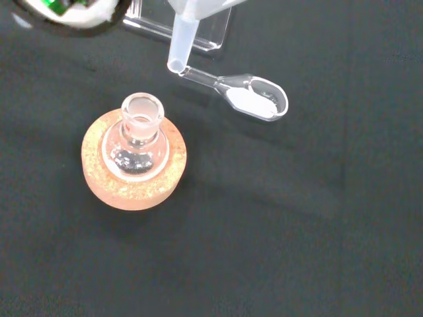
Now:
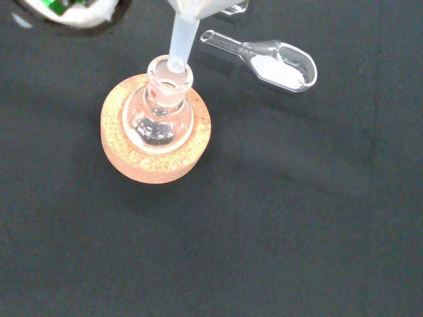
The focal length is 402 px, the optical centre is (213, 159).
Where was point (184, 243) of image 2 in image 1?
[162, 267]
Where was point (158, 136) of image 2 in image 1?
[136, 165]
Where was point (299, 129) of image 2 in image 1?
[272, 155]
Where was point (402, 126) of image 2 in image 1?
[371, 151]
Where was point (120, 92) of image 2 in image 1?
[100, 126]
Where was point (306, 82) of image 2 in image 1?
[278, 111]
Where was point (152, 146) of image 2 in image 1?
[130, 175]
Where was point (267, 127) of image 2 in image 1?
[242, 154]
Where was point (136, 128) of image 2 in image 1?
[114, 159]
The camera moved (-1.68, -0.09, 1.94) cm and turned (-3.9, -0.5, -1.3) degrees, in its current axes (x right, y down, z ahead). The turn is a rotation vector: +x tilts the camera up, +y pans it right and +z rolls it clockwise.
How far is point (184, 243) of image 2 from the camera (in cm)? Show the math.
Same point in image 1: (162, 267)
Lens distortion: small
Corrected for the turn = (162, 267) rotated by (3.9, 0.5, 1.3) degrees = (164, 237)
Disparity in x = 164 − 184 = -20 px
Pixels from centre = 164 − 213 = -49 px
Depth = (focal length × move right − pixels from centre × move ahead) / disparity = (402 × (-1.68) − (-49) × 1.94) / (-20) = (-675.36 − (-95.06)) / (-20) = -580.3 / (-20) = 29.0 cm
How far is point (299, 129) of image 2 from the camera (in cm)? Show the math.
Same point in image 1: (272, 155)
Lens distortion: small
Corrected for the turn = (272, 155) rotated by (3.9, 0.5, 1.3) degrees = (276, 129)
Disparity in x = 276 − 299 = -23 px
Pixels from centre = 276 − 213 = 63 px
Depth = (focal length × move right − pixels from centre × move ahead) / disparity = (402 × (-1.68) − 63 × 1.94) / (-23) = (-675.36 − 122.22) / (-23) = -797.58 / (-23) = 34.7 cm
